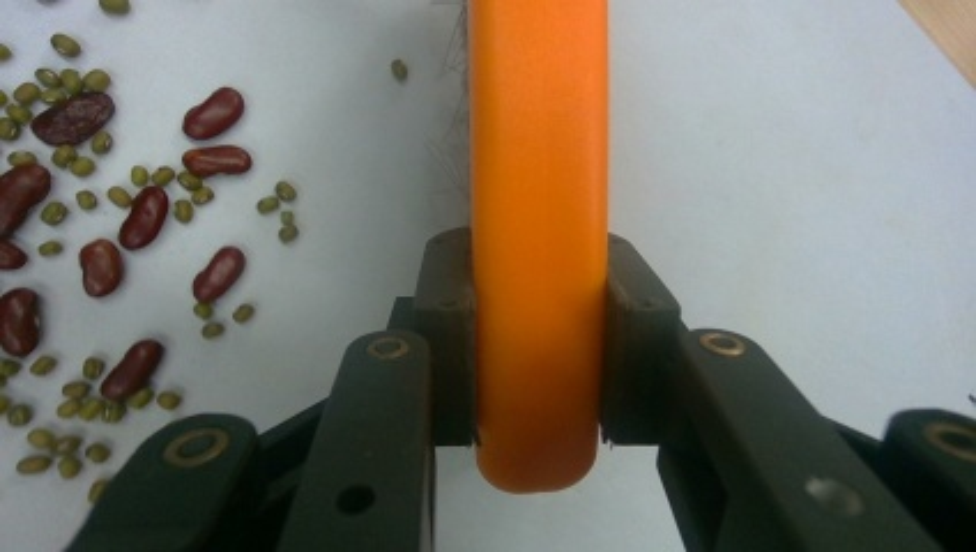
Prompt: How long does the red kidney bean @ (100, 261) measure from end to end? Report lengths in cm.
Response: 1.3 cm

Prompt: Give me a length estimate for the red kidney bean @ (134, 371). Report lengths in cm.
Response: 1.6 cm

